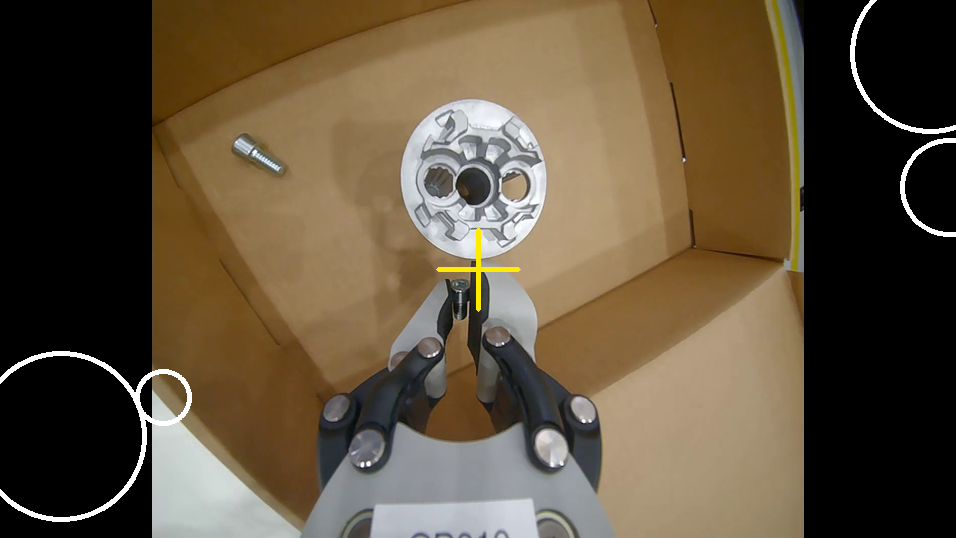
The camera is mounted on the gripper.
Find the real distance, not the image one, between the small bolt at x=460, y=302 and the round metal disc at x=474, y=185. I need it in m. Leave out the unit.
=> 0.053
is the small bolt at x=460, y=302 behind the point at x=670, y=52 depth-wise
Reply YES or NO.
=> NO.
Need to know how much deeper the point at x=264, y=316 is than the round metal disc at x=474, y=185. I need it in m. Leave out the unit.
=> 0.037
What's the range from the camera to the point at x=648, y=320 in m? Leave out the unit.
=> 0.163
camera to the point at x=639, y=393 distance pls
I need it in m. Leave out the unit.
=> 0.130
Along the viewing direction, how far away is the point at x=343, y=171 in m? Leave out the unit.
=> 0.130
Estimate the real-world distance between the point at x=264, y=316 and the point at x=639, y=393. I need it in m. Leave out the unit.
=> 0.215
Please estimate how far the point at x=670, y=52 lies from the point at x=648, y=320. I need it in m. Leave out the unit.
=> 0.184
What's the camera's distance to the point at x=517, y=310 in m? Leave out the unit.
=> 0.095
